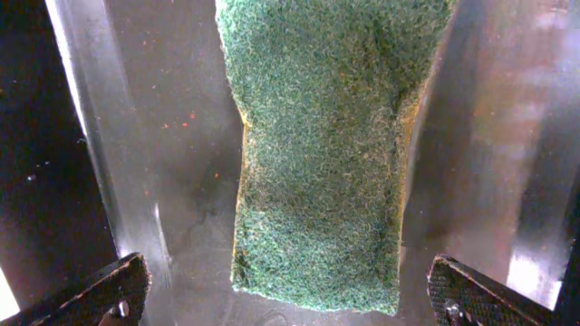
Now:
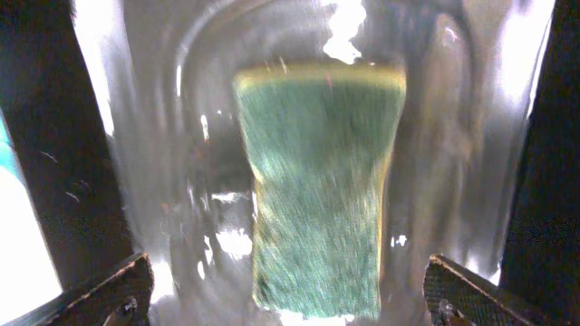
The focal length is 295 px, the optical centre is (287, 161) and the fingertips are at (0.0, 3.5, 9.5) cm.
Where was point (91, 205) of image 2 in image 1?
[54, 183]
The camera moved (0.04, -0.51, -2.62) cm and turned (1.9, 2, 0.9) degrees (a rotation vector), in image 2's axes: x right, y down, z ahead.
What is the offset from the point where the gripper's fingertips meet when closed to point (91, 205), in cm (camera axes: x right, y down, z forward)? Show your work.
In image 1: (54, 183)
Lens distortion: small
Corrected for the turn = (54, 183) rotated by (-1.9, -2, -0.9) degrees = (36, 198)
Parallax in x = 36 − 91 = -55 px
Pixels from centre = 36 − 287 = -251 px
Depth = (focal length × move right − pixels from centre × move ahead) ÷ parallax = (295 × 0.04 − (-251) × (-2.62)) ÷ (-55) = (11.8 − 657.62) ÷ (-55) = -645.82 ÷ (-55) = 11.7 cm
Right of the camera = (x − centre x) × depth ÷ focal length = (91 − 287) × 11.7 ÷ 295 = -7.8 cm
Down from the camera = (y − centre y) × depth ÷ focal length = (205 − 161) × 11.7 ÷ 295 = 1.7 cm
Offset = (right, down, depth) − fingertips = (-7.8, 1.7, 11.7) − (0.0, 3.5, 9.5) = (-7.8, -1.8, 2.2) cm
Is that point where the fingertips would close? no
